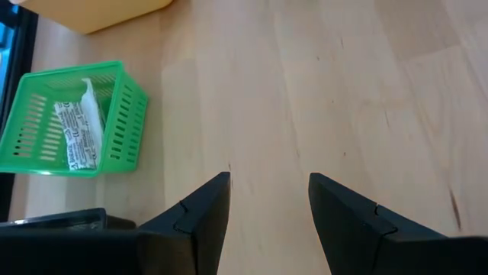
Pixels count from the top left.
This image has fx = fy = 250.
| hand lateral shift for the green tray seen at (33, 143) | 26.0 cm left. |
| the green tray seen at (33, 143) approach depth from fingertips | 16.9 cm. |
